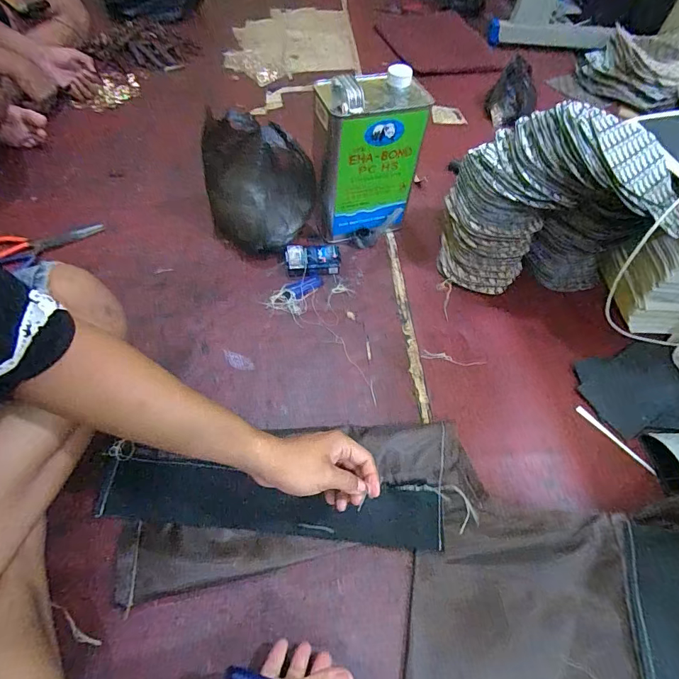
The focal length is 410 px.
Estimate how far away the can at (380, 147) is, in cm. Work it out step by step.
Opposite edges: (346, 74), (346, 239)
Real span: about 28.3 cm
Span in pixels = 239 - 74 = 165 px
Distance = focal length * real span / span in pixels = 410 * 28.3 / 165 = 70.3 cm
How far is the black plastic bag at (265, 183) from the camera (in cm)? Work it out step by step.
Opposite edges: (251, 115), (251, 255)
Real span: about 24.0 cm
Span in pixels = 255 - 115 = 140 px
Distance = focal length * real span / span in pixels = 410 * 24.0 / 140 = 70.3 cm
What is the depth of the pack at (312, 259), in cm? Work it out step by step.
Opposite edges: (284, 260), (340, 259)
Real span: about 9.9 cm
Span in pixels = sqrt((340 - 284)^2 + (260 - 259)^2) = 56 px
Distance = focal length * real span / span in pixels = 410 * 9.9 / 56 = 72.5 cm
